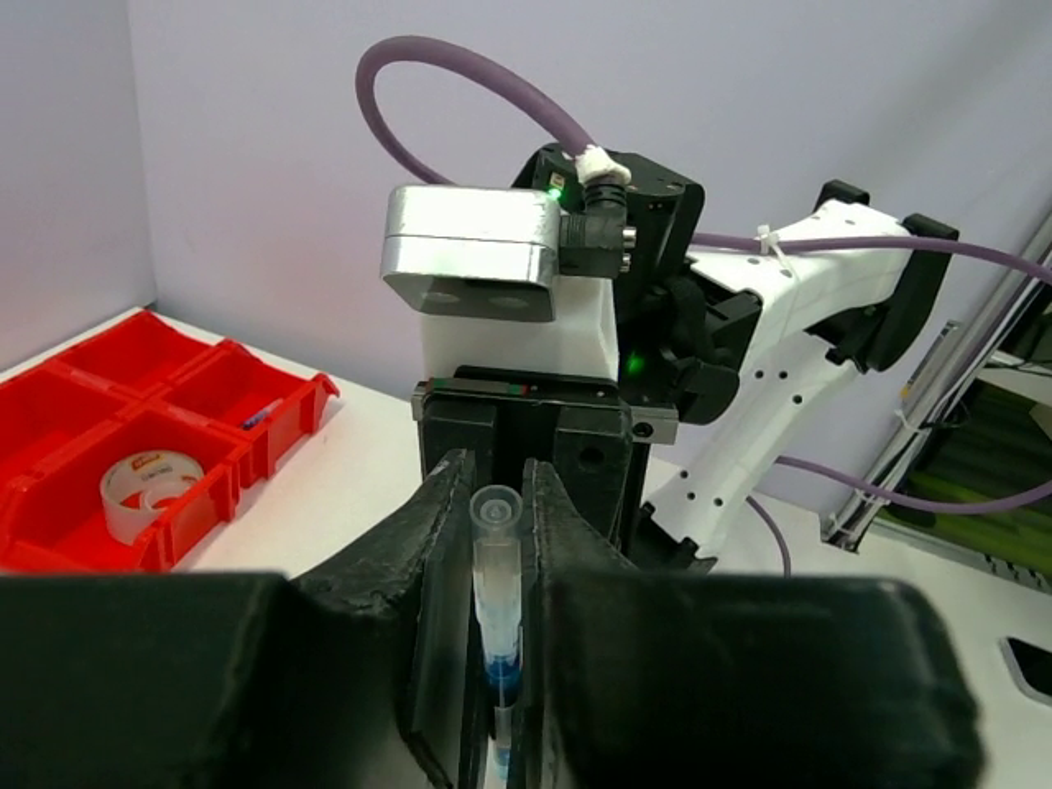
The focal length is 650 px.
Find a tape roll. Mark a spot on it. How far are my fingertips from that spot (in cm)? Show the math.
Where the fingertips would meet: pixel (499, 472), depth ≈ 14.9 cm
Tape roll: pixel (143, 484), depth ≈ 61.5 cm
Ahead = object depth - fingertip depth = 61.5 - 14.9 = 46.6 cm
Right of the fingertips ≈ -36.1 cm
Down from the fingertips ≈ 6.4 cm
Distance = √(ahead² + right² + down²) = √(46.6² + (-36.1)² + 6.4²) = 59.3 cm
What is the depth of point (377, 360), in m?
0.887
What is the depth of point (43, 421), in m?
0.647
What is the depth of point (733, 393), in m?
0.311
